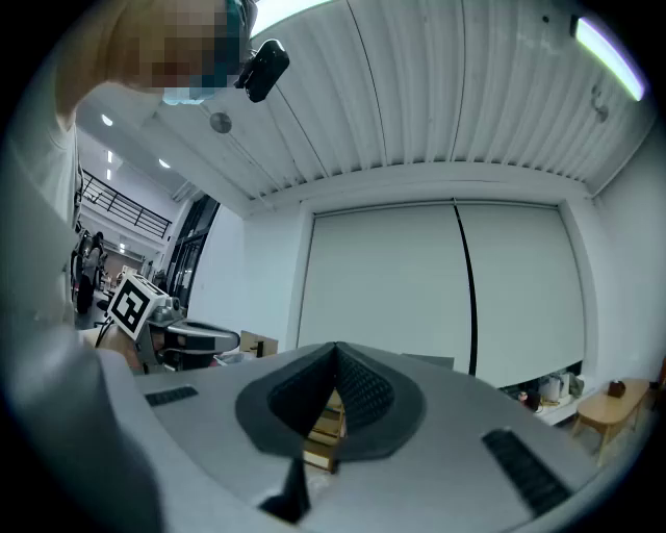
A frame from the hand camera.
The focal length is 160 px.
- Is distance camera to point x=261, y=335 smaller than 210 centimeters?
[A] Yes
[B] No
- [A]
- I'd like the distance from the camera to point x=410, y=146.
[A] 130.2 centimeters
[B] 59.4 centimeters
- [A]
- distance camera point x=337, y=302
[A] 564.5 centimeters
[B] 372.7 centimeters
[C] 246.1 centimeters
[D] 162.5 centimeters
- [D]
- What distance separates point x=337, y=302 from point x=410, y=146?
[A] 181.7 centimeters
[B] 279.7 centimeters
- [A]
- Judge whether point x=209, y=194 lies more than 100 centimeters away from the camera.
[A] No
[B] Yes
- [B]
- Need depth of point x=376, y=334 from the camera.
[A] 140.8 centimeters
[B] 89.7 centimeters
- [A]
